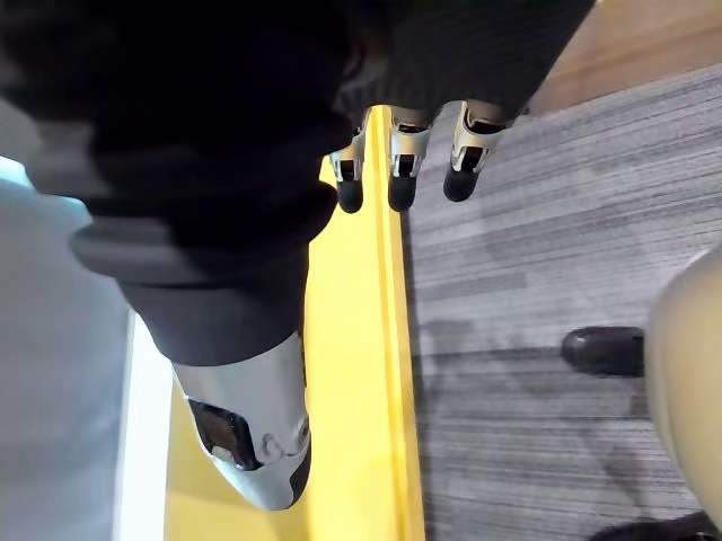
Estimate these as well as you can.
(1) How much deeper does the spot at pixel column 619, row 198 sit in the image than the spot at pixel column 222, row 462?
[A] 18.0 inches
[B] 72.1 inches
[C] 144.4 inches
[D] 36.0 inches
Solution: A
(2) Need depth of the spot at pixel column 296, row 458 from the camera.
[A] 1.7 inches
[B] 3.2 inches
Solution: B
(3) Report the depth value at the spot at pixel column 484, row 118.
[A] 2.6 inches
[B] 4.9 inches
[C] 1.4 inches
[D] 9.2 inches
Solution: B
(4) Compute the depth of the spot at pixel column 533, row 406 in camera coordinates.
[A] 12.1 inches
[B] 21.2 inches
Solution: B
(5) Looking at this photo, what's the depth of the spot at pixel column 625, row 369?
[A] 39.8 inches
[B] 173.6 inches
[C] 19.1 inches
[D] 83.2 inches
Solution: C
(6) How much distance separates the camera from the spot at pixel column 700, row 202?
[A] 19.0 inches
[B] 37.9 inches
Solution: A
